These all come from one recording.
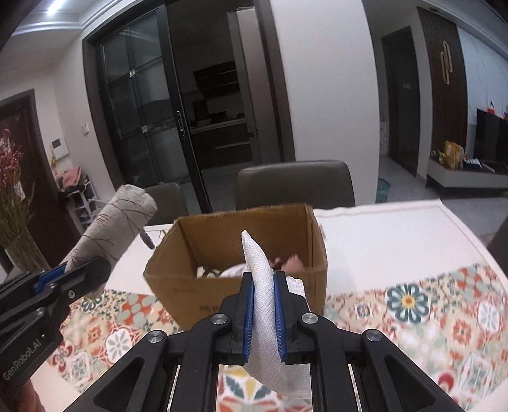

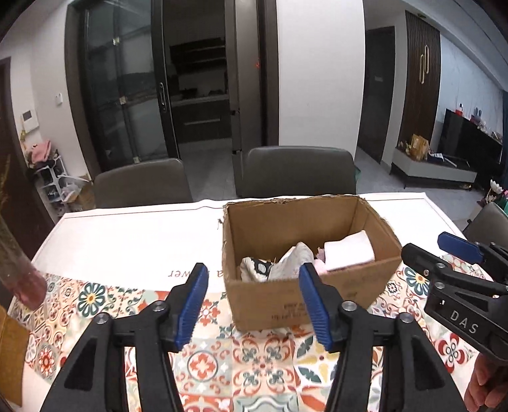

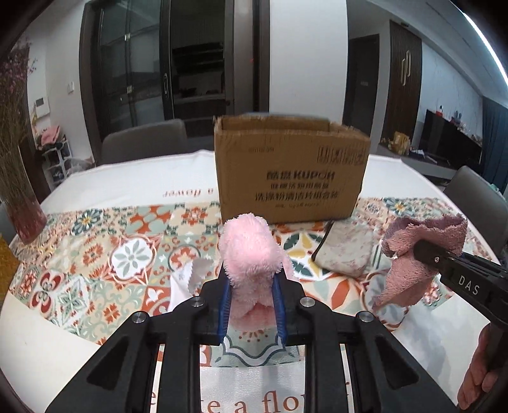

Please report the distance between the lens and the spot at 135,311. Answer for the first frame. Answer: 35.8 cm.
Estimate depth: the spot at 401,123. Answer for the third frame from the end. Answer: 245.6 cm.
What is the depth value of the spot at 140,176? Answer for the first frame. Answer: 167.7 cm.
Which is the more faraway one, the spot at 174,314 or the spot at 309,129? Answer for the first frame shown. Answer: The spot at 309,129.
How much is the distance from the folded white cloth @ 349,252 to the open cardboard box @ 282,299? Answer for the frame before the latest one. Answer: 13.9 cm.
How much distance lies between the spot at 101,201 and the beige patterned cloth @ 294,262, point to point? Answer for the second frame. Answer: 67.1 cm.
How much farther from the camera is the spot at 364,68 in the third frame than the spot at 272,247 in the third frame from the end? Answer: 170.9 cm.
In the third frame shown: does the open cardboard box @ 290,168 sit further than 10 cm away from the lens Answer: Yes.
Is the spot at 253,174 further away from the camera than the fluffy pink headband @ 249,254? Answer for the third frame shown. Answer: Yes.
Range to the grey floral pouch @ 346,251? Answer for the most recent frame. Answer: 25.1 cm.
